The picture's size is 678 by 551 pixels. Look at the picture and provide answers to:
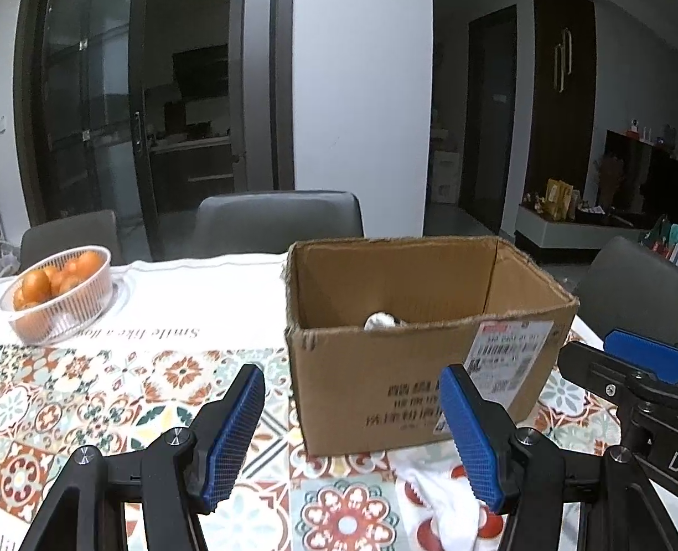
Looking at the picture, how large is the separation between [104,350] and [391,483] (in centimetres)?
42.7

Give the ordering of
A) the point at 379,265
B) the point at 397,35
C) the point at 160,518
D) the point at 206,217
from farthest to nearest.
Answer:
the point at 397,35
the point at 206,217
the point at 379,265
the point at 160,518

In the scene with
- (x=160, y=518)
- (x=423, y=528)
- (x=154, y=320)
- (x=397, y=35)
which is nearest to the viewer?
(x=160, y=518)

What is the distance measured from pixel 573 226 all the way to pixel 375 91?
1.739 meters

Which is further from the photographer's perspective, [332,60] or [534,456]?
[332,60]

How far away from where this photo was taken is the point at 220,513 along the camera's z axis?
225 mm

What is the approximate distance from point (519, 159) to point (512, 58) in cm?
90.1

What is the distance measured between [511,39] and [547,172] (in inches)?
47.19

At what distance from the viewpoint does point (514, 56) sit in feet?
6.848

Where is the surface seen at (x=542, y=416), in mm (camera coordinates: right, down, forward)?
(221, 154, 302)

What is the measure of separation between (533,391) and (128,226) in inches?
73.21

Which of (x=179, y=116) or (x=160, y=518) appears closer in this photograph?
(x=160, y=518)

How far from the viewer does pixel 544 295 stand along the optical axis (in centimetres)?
27.4

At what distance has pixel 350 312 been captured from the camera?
1.233 feet

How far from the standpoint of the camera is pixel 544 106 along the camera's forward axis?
6.464 feet

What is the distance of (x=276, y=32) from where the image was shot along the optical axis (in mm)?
1122

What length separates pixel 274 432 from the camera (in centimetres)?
30.9

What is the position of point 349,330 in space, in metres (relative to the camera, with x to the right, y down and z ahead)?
(0.007, 0.034, 0.211)

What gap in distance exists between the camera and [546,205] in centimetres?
211.3

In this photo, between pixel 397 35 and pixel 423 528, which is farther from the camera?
pixel 397 35

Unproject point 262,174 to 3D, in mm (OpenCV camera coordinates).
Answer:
(-363, -474, 1528)

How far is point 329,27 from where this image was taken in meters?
1.120

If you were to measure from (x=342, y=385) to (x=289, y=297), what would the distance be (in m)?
0.075
